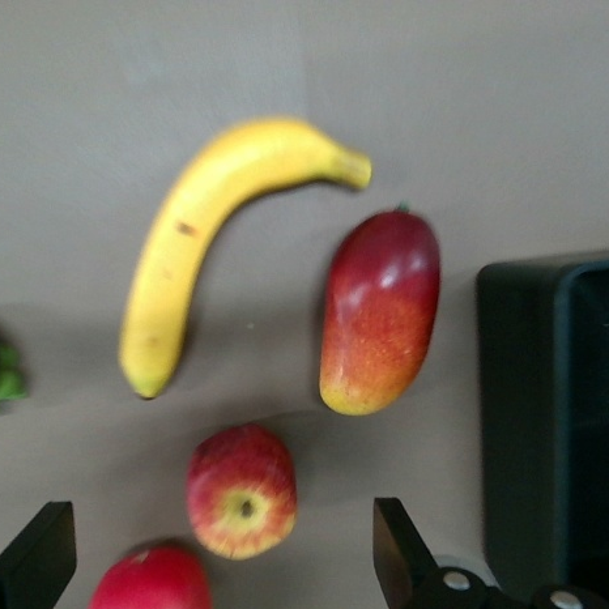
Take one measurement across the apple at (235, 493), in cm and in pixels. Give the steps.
Actual span ≈ 6.2 cm
Edges: (185, 502), (295, 483)
Span in the image = √((295 − 185)² + (502 − 483)²) = 112 px
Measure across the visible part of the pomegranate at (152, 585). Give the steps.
Actual span ≈ 6.8 cm
Edges: (98, 585), (208, 585)
Span in the image = 208 − 98 = 110 px
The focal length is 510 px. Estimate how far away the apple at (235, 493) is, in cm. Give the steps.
Depth = focal length × actual span ÷ span in the image = 510 × 6.2 ÷ 112 = 28.2 cm
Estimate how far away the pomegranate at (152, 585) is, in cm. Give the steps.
Depth = focal length × actual span ÷ span in the image = 510 × 6.8 ÷ 110 = 31.5 cm
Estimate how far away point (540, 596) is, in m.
0.10
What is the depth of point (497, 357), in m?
0.30
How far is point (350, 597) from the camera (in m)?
0.36
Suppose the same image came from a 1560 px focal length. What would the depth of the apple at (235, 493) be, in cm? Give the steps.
Depth = focal length × actual span ÷ span in the image = 1560 × 6.2 ÷ 112 = 86.4 cm
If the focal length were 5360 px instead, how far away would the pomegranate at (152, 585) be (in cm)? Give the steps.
Depth = focal length × actual span ÷ span in the image = 5360 × 6.8 ÷ 110 = 331.3 cm
